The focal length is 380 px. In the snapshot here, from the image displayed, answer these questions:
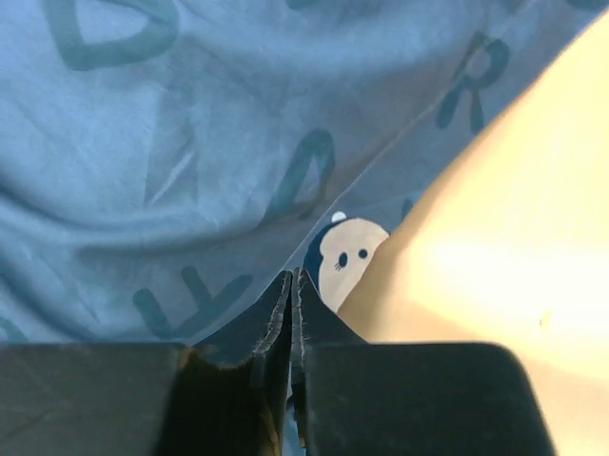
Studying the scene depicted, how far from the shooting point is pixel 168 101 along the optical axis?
16.4 cm

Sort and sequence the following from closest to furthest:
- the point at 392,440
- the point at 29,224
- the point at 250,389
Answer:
the point at 392,440
the point at 250,389
the point at 29,224

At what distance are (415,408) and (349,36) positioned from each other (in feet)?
0.559

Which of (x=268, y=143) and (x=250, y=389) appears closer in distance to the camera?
(x=250, y=389)

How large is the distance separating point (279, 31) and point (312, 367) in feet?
0.539

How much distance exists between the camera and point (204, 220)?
6.69 inches

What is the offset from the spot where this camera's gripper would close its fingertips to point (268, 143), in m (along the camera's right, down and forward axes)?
(-0.012, -0.059, 0.024)

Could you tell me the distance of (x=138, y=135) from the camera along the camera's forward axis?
0.163 m

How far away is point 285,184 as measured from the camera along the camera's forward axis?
173 millimetres

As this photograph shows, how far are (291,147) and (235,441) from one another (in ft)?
0.453

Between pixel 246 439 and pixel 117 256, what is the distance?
13.3cm

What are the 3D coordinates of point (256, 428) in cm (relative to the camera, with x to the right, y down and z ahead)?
(-0.8, 3.3, 6.2)

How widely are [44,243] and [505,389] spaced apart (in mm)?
186

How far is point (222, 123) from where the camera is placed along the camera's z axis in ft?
0.559

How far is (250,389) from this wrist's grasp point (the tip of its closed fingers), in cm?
9.8

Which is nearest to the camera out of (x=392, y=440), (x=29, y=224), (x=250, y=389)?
(x=392, y=440)

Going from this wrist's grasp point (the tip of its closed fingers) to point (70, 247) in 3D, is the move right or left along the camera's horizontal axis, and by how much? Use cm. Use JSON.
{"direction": "left", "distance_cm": 9.8}

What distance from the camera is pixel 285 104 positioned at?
170mm

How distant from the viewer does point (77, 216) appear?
0.541 ft

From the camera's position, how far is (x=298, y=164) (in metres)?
0.174

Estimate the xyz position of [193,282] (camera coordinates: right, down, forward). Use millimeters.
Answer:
(-54, 25, 179)

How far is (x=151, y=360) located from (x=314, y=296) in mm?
81

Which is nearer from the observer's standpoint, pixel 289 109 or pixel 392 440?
pixel 392 440

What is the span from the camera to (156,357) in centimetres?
3.4

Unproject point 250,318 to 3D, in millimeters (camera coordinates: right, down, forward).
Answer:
(-14, 22, 95)

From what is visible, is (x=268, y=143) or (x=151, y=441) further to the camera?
(x=268, y=143)
